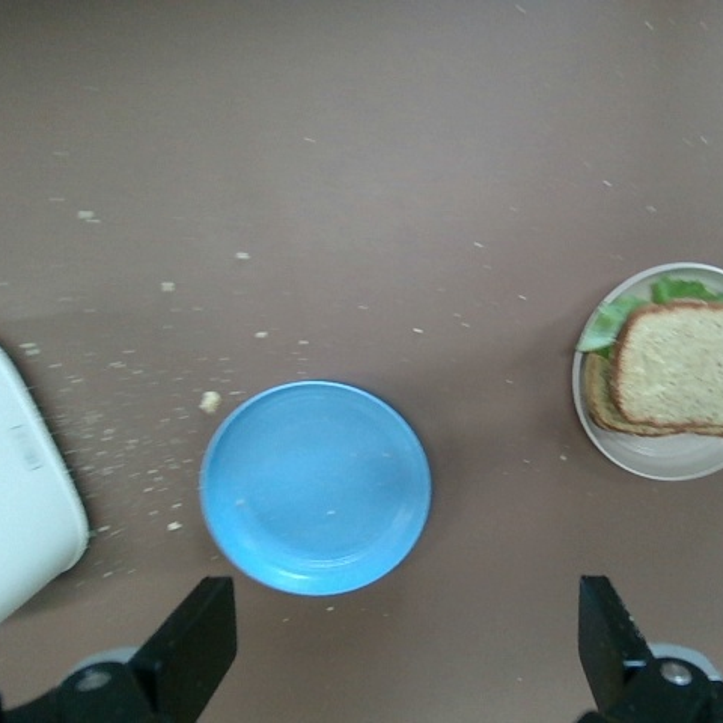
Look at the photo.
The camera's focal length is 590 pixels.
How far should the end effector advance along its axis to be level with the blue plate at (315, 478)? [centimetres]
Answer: 35.8 centimetres
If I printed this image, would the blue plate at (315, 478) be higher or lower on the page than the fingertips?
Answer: higher
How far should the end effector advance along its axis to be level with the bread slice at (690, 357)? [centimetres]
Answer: 31.8 centimetres
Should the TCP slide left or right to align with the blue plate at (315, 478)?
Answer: left
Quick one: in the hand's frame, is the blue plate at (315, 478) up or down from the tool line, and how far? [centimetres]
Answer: 6.9 centimetres down
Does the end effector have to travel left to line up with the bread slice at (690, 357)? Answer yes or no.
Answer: no
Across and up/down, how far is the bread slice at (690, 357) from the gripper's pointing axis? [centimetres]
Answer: 21.0 centimetres right, 4.3 centimetres up
